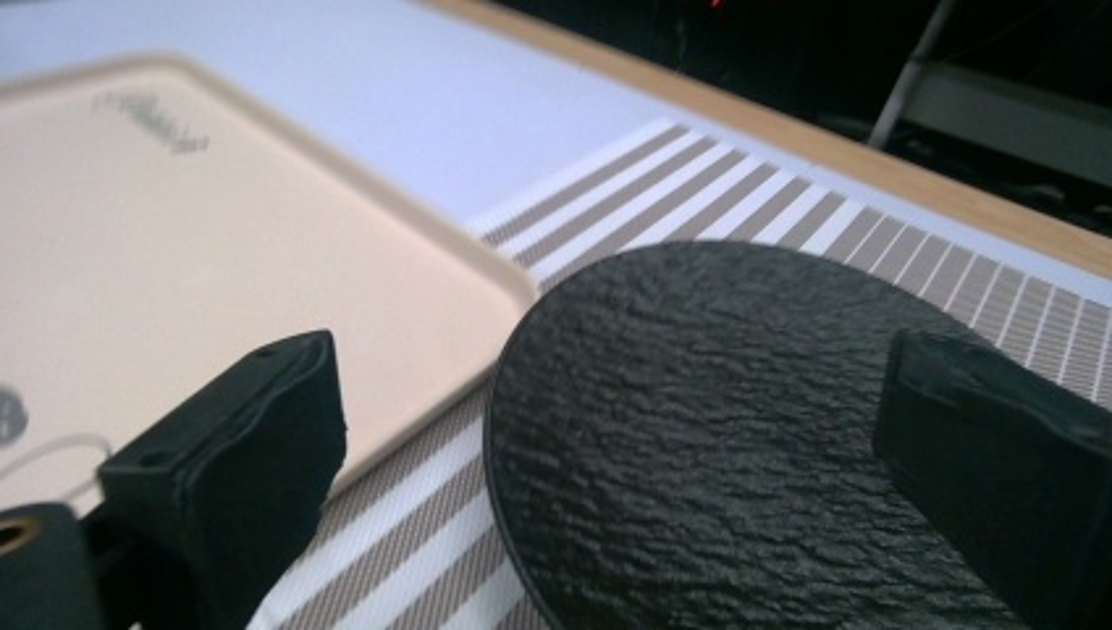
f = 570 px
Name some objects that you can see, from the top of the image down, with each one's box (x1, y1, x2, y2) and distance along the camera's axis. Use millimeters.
- beige tray: [0, 58, 538, 512]; 280 mm
- striped placemat: [252, 121, 1112, 627]; 179 mm
- round black slate plate: [485, 244, 1018, 627]; 204 mm

